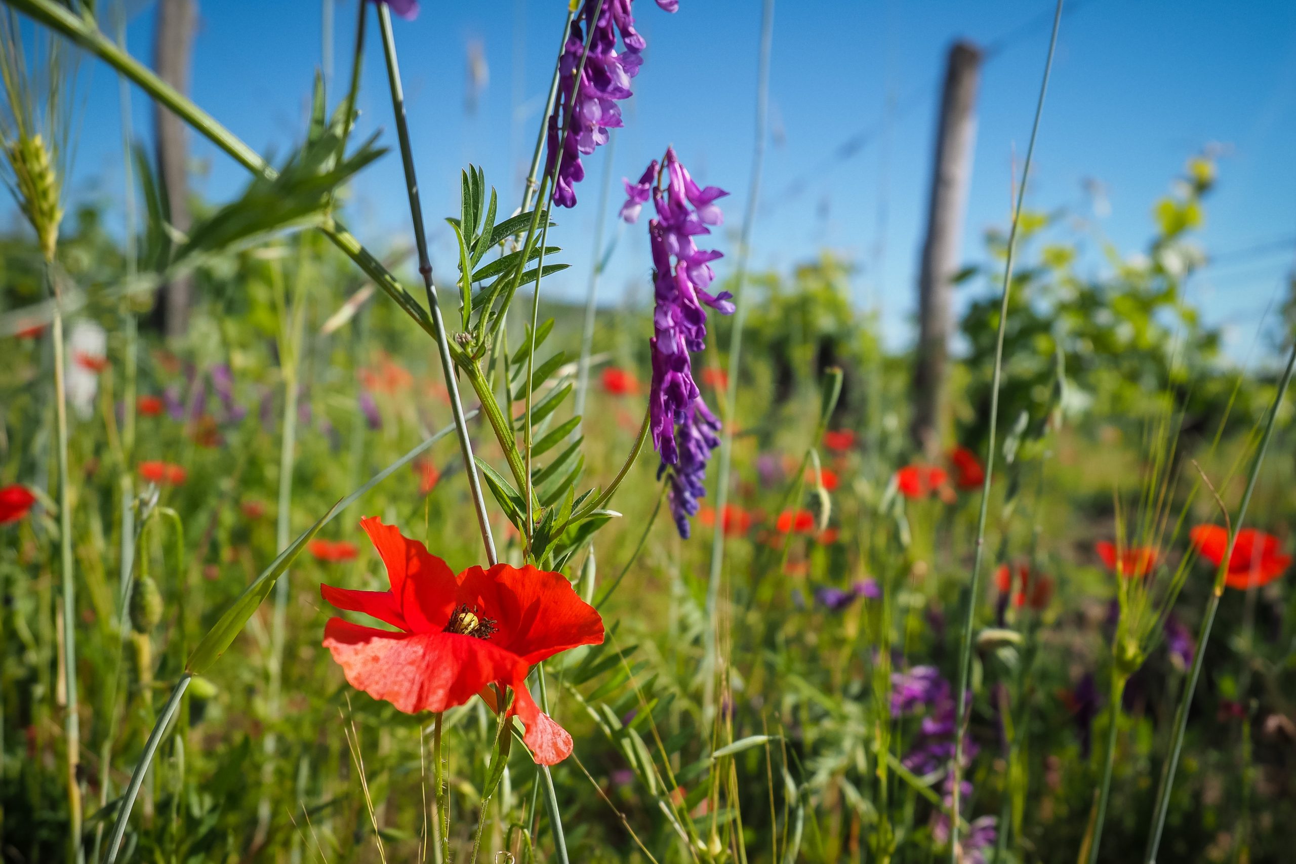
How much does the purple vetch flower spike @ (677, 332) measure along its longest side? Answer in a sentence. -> The actual length of the purple vetch flower spike @ (677, 332) is close to 9.4 centimetres.
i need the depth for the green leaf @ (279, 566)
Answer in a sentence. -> Looking through the camera, the green leaf @ (279, 566) is about 18.7 centimetres away.
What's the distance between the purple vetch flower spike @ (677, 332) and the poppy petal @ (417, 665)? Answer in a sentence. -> Measured in 3D, the distance from the purple vetch flower spike @ (677, 332) to the poppy petal @ (417, 665) is 9.7 centimetres.
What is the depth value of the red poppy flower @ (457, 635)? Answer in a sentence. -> The red poppy flower @ (457, 635) is at a depth of 19.8 centimetres.
